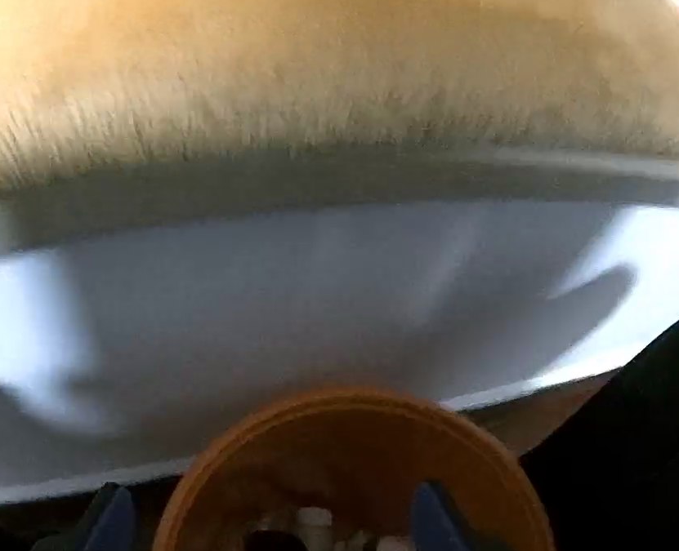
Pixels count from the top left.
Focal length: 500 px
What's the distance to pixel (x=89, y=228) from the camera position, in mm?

120

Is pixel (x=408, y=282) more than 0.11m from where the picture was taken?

Yes

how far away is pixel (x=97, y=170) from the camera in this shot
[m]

0.098

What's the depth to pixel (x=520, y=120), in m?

0.130

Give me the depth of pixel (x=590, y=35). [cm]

11.9

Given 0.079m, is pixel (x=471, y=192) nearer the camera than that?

No

